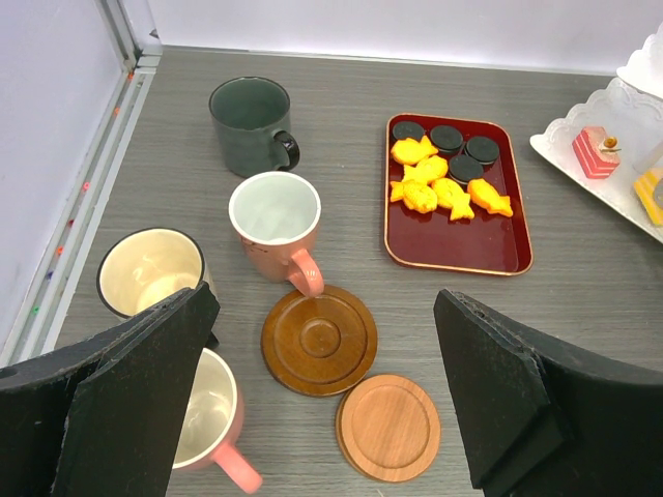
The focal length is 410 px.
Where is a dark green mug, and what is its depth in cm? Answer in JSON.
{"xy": [250, 108], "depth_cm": 49.5}
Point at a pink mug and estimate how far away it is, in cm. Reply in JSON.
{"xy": [275, 204], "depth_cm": 40.9}
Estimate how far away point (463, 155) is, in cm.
52.7
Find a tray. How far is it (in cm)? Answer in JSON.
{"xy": [491, 243], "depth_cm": 47.5}
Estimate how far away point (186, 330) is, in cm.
12.8
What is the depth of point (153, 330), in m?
0.103
